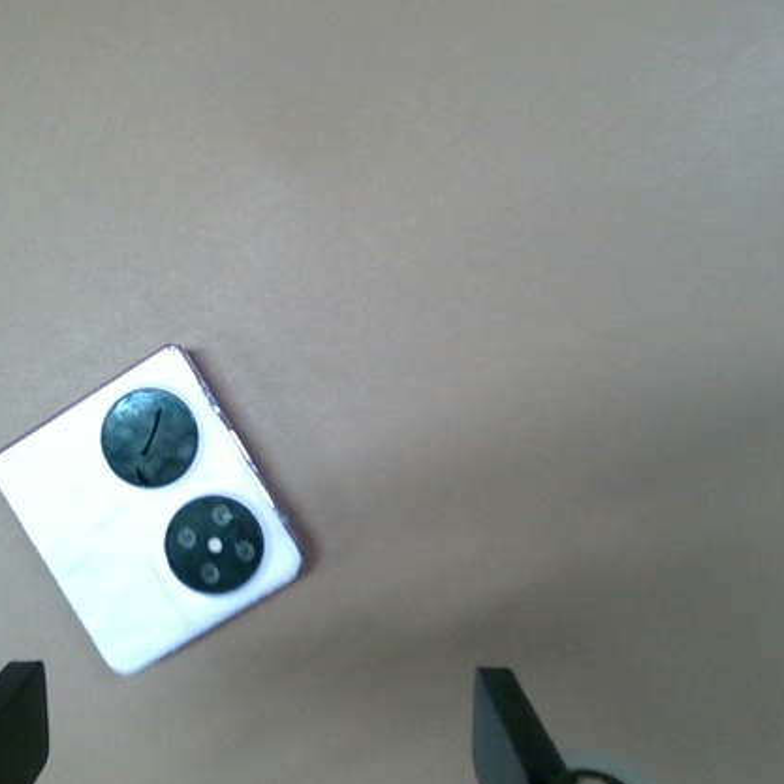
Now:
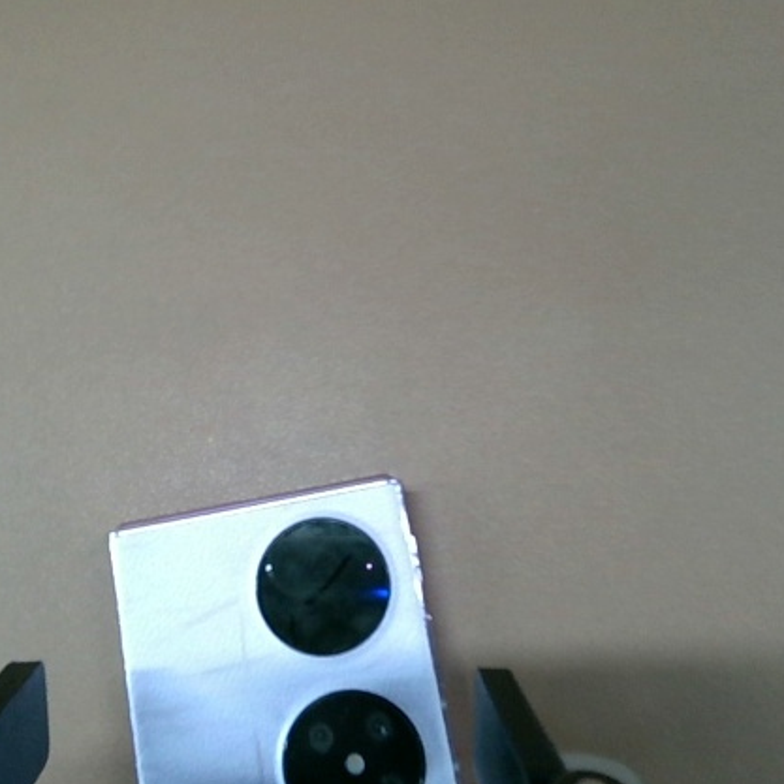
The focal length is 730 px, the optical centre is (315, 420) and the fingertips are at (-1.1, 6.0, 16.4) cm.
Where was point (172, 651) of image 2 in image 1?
[64, 524]
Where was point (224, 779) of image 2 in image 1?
[134, 590]
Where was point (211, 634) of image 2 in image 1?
[87, 502]
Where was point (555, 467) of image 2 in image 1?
[291, 293]
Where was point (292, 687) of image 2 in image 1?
[155, 514]
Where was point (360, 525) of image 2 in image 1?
[159, 386]
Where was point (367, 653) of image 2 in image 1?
[196, 470]
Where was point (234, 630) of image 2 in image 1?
[101, 493]
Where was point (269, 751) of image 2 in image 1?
[157, 560]
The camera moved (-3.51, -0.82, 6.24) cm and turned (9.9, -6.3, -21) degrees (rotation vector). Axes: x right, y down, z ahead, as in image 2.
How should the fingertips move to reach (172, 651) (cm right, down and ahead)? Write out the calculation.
Match in image 1: (64, 524)
Lens distortion: small
With the camera's turn undone = (64, 524) rotated by (-9.9, 6.3, 21) degrees = (101, 565)
Parallax in y = 565 − 651 = -86 px
Pixels from centre = 565 − 420 = 145 px
Depth = (focal length × move down − pixels from centre × move ahead) / parallax = (730 × (-0.82) − 145 × 6.24) / (-86) = (-598.6 − 904.8) / (-86) = -1503.4 / (-86) = 17.5 cm
Right of the camera = (x − centre x) × depth / focal length = (172 − 315) × 17.5 / 730 = -3.4 cm
Down from the camera = (y − centre y) × depth / focal length = (651 − 420) × 17.5 / 730 = 5.5 cm
From the fingertips = (right, down, depth) − fingertips = (-3.4, 5.5, 17.5) − (-1.1, 6.0, 16.4) = (-2.3, -0.5, 1.1) cm
Between the fingers? maybe
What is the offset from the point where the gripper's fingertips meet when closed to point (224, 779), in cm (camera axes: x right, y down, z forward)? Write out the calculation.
Match in image 1: (134, 590)
Lens distortion: small
With the camera's turn undone = (134, 590) rotated by (-9.9, 6.3, 21) degrees = (136, 655)
Parallax in y = 655 − 779 = -124 px
Pixels from centre = 655 − 420 = 235 px
Depth = (focal length × move down − pixels from centre × move ahead) / parallax = (730 × (-0.82) − 235 × 6.24) / (-124) = (-598.6 − 1466.4) / (-124) = -2065 / (-124) = 16.7 cm
Right of the camera = (x − centre x) × depth / focal length = (224 − 315) × 16.7 / 730 = -2.1 cm
Down from the camera = (y − centre y) × depth / focal length = (779 − 420) × 16.7 / 730 = 8.2 cm
From the fingertips = (right, down, depth) − fingertips = (-2.1, 8.2, 16.7) − (-1.1, 6.0, 16.4) = (-1.0, 2.2, 0.3) cm
Between the fingers? no
